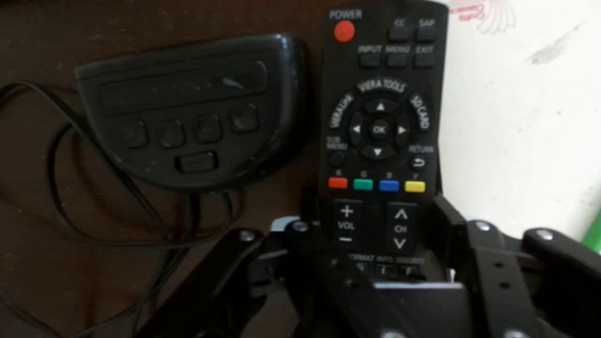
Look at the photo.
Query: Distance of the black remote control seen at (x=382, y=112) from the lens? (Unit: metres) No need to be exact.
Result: Depth: 0.14 metres.
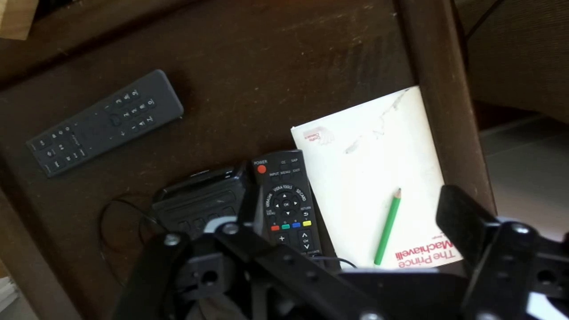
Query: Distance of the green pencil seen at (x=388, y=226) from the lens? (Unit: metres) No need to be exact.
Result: Depth: 0.33 metres.
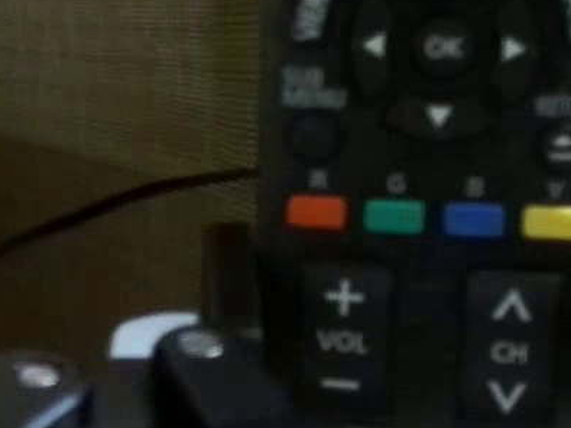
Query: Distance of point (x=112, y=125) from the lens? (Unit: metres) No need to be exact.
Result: Depth: 0.72 metres.
